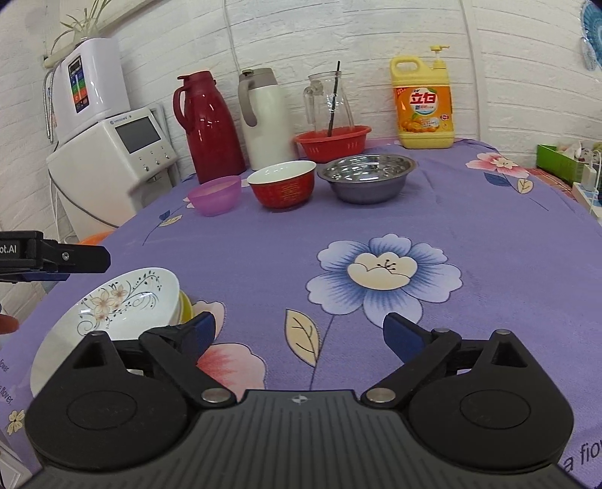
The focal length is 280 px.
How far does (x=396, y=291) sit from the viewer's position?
0.736 ft

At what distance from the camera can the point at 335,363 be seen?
6.99 inches

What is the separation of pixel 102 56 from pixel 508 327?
1038 mm

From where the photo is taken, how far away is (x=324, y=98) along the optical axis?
0.58 metres

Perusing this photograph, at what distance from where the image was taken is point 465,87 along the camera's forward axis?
590mm

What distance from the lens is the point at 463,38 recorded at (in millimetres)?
512

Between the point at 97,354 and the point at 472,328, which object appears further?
the point at 472,328

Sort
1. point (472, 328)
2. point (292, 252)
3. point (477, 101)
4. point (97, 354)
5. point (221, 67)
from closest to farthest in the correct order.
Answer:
point (97, 354), point (472, 328), point (292, 252), point (477, 101), point (221, 67)

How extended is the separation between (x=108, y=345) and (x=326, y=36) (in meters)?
0.80

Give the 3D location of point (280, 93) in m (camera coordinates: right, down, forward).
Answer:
(-0.050, -0.370, 0.613)

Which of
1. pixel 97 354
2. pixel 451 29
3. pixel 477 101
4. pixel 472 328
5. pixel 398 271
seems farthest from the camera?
pixel 477 101

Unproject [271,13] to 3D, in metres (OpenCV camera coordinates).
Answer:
(-0.083, -0.643, 0.577)

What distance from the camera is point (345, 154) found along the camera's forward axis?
23.61 inches

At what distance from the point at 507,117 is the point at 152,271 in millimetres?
921

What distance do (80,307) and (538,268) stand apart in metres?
0.47

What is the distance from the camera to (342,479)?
0.03 metres

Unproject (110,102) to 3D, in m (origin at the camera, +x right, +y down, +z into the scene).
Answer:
(-0.563, -0.422, 0.606)

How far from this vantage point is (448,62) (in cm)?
56.4

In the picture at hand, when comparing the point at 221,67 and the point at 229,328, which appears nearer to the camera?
the point at 229,328

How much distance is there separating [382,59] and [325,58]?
15.4cm

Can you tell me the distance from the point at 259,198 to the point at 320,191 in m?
0.11

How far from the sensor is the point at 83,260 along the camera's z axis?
0.14m

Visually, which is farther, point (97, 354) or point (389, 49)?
point (389, 49)
